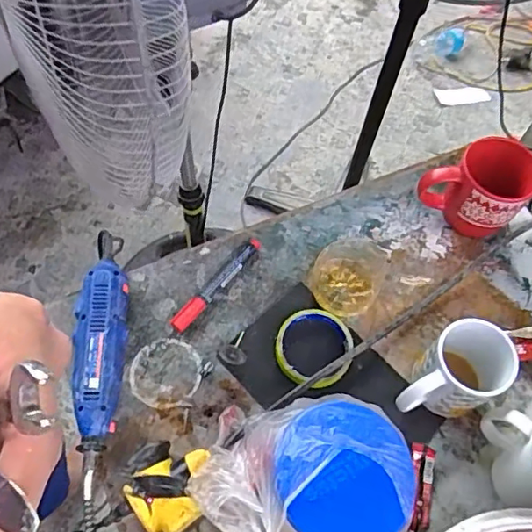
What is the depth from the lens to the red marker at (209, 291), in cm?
67.0
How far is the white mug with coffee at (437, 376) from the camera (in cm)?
59.0
